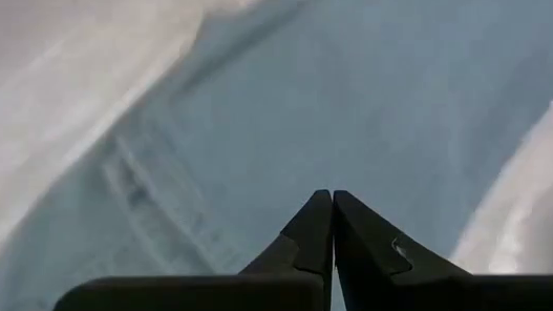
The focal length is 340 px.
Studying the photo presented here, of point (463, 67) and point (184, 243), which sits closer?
point (184, 243)

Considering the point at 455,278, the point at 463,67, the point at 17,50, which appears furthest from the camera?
the point at 463,67

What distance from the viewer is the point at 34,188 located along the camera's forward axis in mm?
216

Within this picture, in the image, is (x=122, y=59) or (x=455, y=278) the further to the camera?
(x=122, y=59)

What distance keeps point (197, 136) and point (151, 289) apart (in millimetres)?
216

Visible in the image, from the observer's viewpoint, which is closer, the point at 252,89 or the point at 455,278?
the point at 455,278

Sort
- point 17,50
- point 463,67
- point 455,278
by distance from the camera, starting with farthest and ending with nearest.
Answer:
1. point 463,67
2. point 17,50
3. point 455,278

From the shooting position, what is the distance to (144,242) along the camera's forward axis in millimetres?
228

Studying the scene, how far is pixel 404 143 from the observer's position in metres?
0.292

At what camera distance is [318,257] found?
0.064m

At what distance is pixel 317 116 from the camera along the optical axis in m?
0.273

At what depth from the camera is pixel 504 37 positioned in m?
0.345

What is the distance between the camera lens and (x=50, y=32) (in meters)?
0.231

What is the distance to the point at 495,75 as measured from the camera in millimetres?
333

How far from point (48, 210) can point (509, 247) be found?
14.92 inches

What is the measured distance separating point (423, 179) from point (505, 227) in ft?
0.343

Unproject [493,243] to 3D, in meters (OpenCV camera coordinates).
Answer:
(0.205, 0.083, 0.307)

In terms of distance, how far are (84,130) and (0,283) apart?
98 mm

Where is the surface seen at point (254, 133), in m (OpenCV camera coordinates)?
(-0.016, -0.016, 0.257)

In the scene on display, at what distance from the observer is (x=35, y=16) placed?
0.230 metres

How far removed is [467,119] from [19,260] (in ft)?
1.197

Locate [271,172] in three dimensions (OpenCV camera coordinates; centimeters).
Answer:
(-0.3, 1.3, 25.7)

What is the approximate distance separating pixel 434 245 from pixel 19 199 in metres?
0.306
